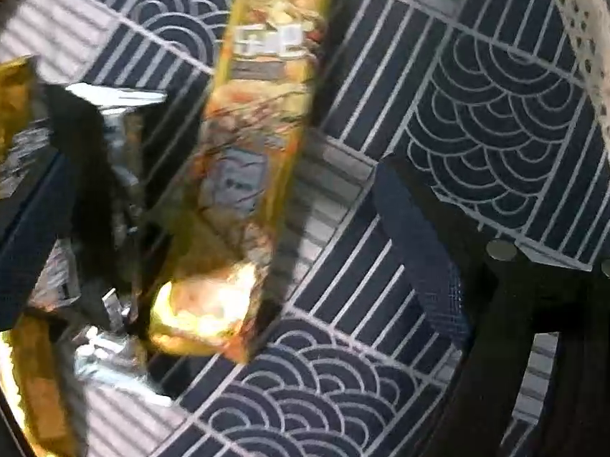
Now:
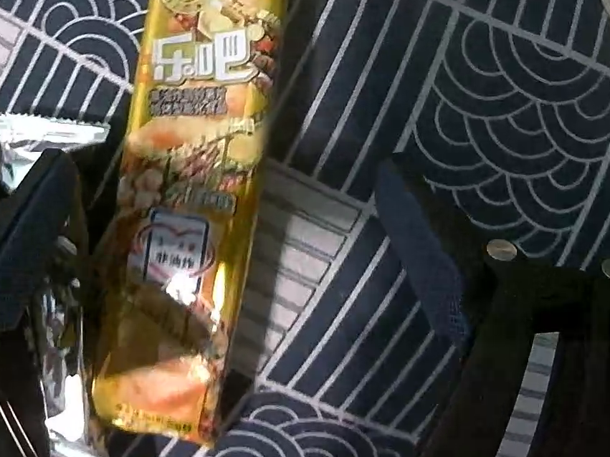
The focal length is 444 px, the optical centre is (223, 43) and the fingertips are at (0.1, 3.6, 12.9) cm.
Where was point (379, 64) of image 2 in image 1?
[393, 60]
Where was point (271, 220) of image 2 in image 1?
[305, 172]
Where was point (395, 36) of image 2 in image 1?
[405, 41]
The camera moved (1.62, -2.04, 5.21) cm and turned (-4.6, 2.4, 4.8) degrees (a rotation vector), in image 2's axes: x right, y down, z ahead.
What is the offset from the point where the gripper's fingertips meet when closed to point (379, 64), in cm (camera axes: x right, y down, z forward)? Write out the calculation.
Match in image 1: (393, 60)
Lens distortion: small
Corrected for the turn = (393, 60) rotated by (4.6, -2.4, -4.8) degrees = (372, 11)
Shift in y = 11 - 64 = -53 px
Pixels from centre = 11 - 43 = -32 px
Depth = (focal length * move down - pixels from centre * move ahead) / shift = (444 * (-2.04) - (-32) * 5.21) / (-53) = (-905.76 - (-166.72)) / (-53) = -739.04 / (-53) = 13.9 cm
Right of the camera ≈ 5.1 cm
Down from the camera ≈ 0.7 cm
From the fingertips = (right, down, depth) - fingertips = (5.1, 0.7, 13.9) - (0.1, 3.6, 12.9) = (5.0, -2.9, 1.0) cm
Between the fingers? no
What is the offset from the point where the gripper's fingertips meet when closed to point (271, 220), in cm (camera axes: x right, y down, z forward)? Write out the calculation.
Match in image 1: (305, 172)
Lens distortion: small
Corrected for the turn = (305, 172) rotated by (4.6, -2.4, -4.8) degrees = (293, 127)
Shift in y = 127 - 220 = -93 px
Pixels from centre = 127 - 43 = 84 px
Depth = (focal length * move down - pixels from centre * move ahead) / shift = (444 * (-2.04) - 84 * 5.21) / (-93) = (-905.76 - 437.64) / (-93) = -1343.4 / (-93) = 14.4 cm
Right of the camera ≈ 1.7 cm
Down from the camera ≈ 6.1 cm
From the fingertips = (right, down, depth) - fingertips = (1.7, 6.1, 14.4) - (0.1, 3.6, 12.9) = (1.6, 2.5, 1.5) cm
Between the fingers? no
